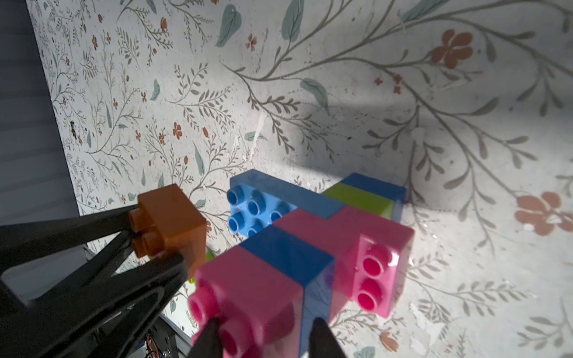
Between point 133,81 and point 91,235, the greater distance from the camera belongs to point 133,81.
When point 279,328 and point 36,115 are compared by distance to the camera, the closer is point 279,328.
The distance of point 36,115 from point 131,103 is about 394 mm.
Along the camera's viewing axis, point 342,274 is 115 mm out.
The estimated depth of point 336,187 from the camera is 162 mm.
